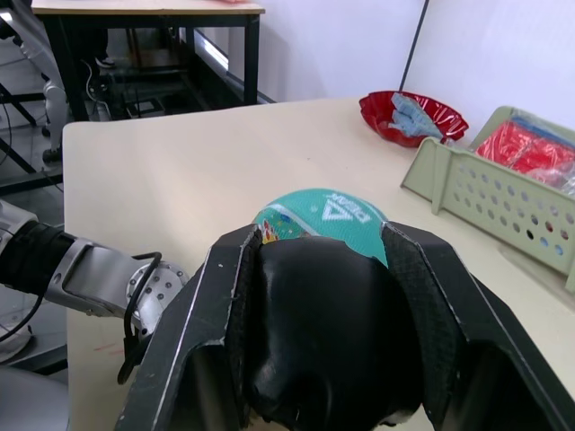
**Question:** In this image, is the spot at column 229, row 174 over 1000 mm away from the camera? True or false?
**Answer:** false

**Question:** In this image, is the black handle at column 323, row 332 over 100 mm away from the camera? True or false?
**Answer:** false

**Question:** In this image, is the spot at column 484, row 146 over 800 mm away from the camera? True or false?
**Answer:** false

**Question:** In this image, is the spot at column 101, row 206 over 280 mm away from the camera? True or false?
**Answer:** true

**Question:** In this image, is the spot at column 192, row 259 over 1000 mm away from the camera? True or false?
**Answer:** false

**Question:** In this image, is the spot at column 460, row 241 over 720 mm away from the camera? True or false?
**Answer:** false

